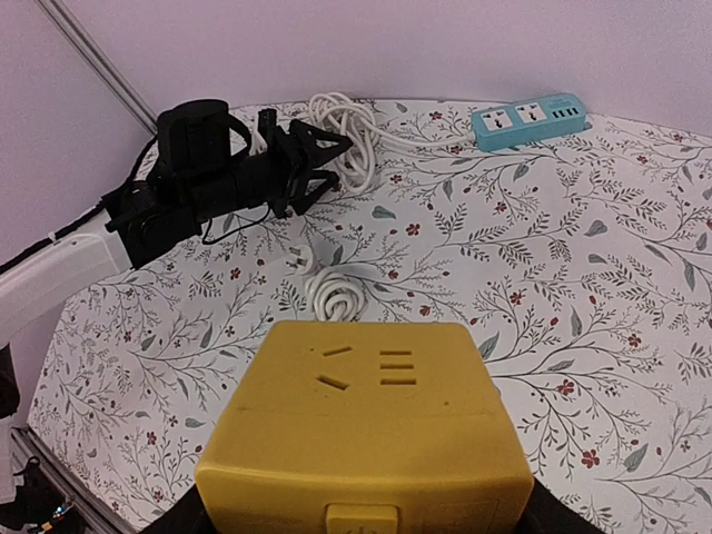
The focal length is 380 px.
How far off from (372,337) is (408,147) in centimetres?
44.4

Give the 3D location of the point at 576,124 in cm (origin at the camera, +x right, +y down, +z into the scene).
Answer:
(29.0, -18.7, 42.2)

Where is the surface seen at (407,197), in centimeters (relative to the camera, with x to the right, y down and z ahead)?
(6.2, -8.3, 46.2)

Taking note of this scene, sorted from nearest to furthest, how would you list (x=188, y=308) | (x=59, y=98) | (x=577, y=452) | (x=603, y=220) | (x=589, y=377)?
(x=577, y=452), (x=589, y=377), (x=603, y=220), (x=188, y=308), (x=59, y=98)

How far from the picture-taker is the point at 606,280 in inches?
13.65

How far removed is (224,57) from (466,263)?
0.509 m

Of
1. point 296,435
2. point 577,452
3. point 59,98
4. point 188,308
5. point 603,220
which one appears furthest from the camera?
point 59,98

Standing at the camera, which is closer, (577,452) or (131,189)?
(577,452)

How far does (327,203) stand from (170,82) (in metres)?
0.453

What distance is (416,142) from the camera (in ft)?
1.599

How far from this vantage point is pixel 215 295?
18.80 inches

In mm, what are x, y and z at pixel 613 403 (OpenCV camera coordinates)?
(247, 134, 293)

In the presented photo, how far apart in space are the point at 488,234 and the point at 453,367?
0.355 meters

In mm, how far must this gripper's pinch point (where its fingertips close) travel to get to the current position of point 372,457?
42

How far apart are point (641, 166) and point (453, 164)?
259mm

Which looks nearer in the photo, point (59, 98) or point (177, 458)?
point (177, 458)

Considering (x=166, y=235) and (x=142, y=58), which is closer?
(x=166, y=235)

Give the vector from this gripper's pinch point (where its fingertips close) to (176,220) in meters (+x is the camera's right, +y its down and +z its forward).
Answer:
(-0.174, -0.095, 0.240)

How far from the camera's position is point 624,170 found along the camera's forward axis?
39.3cm

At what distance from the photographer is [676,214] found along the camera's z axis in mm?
348

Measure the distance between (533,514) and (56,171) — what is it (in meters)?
0.829

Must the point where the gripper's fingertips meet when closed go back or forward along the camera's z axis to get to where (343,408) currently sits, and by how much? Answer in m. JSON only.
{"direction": "back", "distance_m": 0.023}

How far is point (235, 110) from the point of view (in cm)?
66.1

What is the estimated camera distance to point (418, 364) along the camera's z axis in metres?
0.085

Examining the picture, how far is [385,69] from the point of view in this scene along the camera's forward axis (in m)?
0.506

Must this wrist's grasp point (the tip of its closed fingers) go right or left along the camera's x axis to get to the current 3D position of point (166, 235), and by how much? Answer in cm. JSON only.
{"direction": "left", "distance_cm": 18.5}

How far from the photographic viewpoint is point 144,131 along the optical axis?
74.6cm
